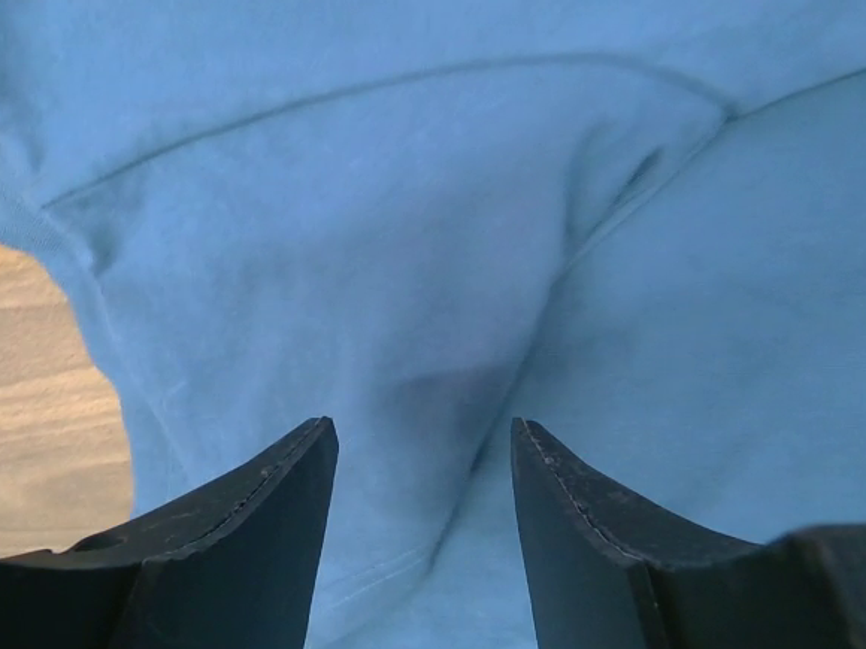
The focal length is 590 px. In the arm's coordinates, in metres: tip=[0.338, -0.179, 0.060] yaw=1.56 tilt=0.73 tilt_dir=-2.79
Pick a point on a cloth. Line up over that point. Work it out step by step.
Cloth: pixel (611, 223)
Going straight down, the gripper lands at: (465, 390)
Offset right in the image ~ 0.043 m
Offset up in the image ~ 0.051 m
Image right, in the arm's axes = (cos(yaw), sin(yaw)) = (cos(1.56), sin(1.56)) = (0.011, 1.000)
Image up, in the arm's axes = (-sin(yaw), cos(yaw)) = (-1.000, 0.011)
Move = offset right * image right + offset up * image up = 0.043 * (0.011, 1.000) + 0.051 * (-1.000, 0.011) = (-0.051, 0.044) m
New position = tip + move = (0.338, -0.179) + (-0.051, 0.044) = (0.287, -0.135) m
Distance to move = sqrt((-0.051)**2 + 0.044**2) = 0.067 m
Lined up before moving (within 0.02 m)? 0.067 >= 0.02, so no
